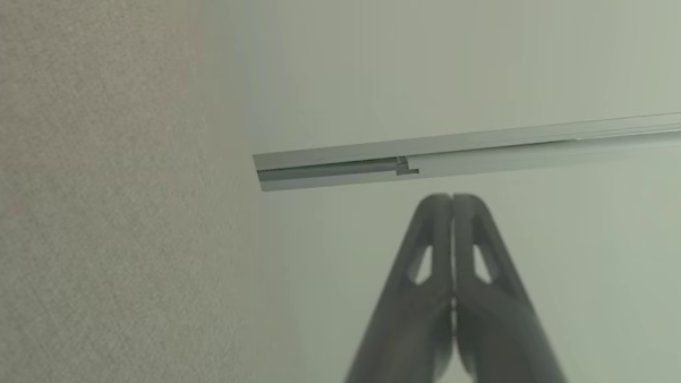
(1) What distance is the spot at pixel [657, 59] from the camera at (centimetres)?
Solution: 55 centimetres.
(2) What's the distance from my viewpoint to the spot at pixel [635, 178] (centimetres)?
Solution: 63 centimetres.
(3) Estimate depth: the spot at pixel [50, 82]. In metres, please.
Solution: 0.24 metres.
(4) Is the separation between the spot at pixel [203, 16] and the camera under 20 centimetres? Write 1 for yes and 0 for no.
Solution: 0
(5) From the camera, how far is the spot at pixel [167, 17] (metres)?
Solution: 0.36 metres.
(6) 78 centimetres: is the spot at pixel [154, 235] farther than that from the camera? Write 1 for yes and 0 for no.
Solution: 0
